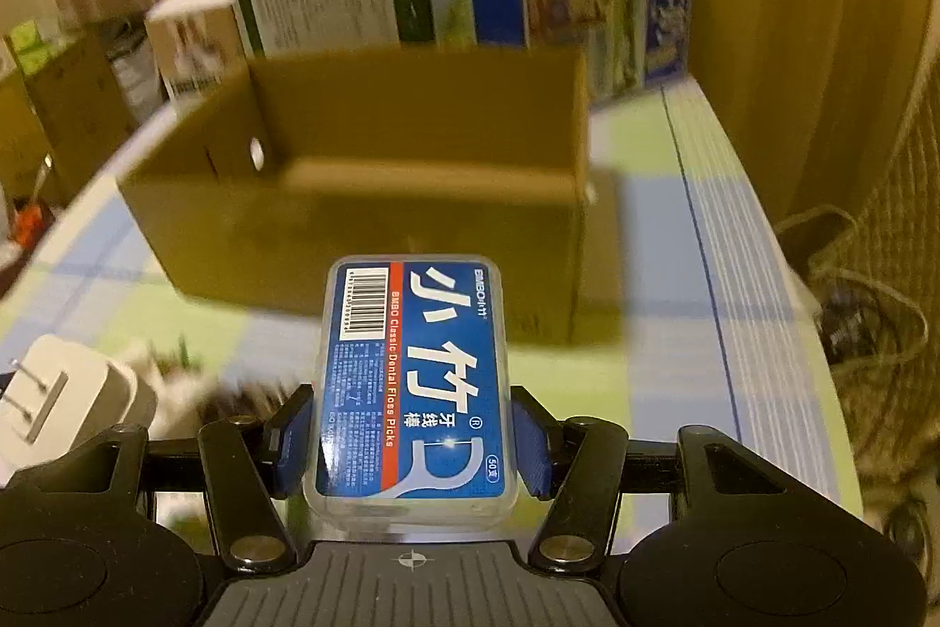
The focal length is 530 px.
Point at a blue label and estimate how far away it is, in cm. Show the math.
Pixel: (410, 385)
Opposite edges: (324, 379), (498, 379)
Size in pixels = 498 − 324 = 174 px
True size ≈ 4.3 cm
Distance = focal length × true size ÷ size in pixels = 530 × 4.3 ÷ 174 = 13.1 cm
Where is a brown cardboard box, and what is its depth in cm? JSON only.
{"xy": [312, 163], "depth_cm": 56.7}
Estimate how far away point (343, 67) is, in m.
0.475
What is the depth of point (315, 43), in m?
0.507
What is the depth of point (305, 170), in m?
0.561
